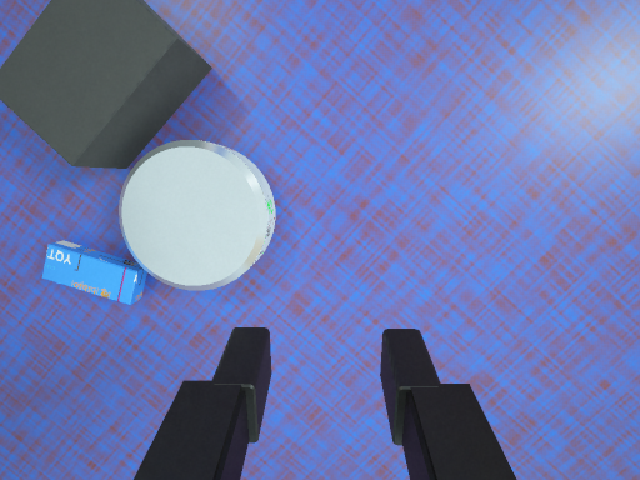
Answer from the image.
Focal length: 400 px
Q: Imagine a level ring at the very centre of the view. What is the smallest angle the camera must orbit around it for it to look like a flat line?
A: 81°.
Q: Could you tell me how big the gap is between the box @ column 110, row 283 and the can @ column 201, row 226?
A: 13 mm.
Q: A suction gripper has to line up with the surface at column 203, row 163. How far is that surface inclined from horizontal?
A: 0°.
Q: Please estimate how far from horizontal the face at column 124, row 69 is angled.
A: 0°.
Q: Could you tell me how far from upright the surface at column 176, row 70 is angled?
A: 0°.
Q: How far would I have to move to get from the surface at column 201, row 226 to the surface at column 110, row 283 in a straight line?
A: 79 mm.
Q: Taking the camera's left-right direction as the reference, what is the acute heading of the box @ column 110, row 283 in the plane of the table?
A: 17°.
